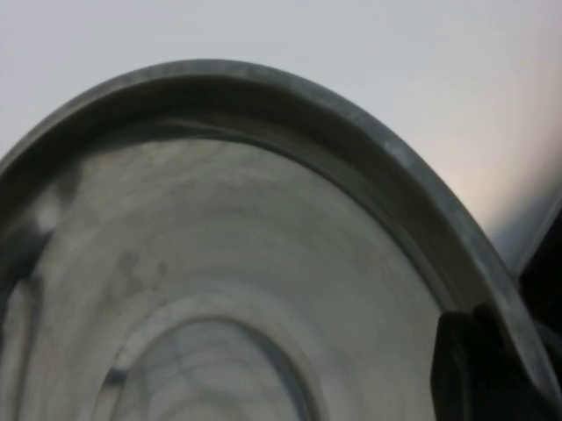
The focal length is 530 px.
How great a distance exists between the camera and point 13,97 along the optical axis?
1.659 feet

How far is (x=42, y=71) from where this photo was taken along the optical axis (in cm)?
49.5

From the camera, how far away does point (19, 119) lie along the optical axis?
521mm

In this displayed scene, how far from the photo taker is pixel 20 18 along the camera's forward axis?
1.507ft

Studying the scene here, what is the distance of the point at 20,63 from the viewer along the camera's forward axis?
0.484 metres

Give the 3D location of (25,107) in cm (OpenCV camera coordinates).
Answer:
(-24.1, -10.6, 51.3)

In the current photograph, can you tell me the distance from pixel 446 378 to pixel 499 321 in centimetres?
1.6

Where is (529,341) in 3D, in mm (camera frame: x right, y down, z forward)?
(46, 23, 97)

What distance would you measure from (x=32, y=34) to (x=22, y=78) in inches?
1.79

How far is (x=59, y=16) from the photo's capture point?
18.45 inches

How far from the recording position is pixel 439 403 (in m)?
0.109

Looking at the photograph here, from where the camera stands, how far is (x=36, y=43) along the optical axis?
18.77 inches

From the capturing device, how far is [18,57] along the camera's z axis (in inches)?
18.87

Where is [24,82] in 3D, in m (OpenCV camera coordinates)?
(-0.235, -0.126, 0.497)
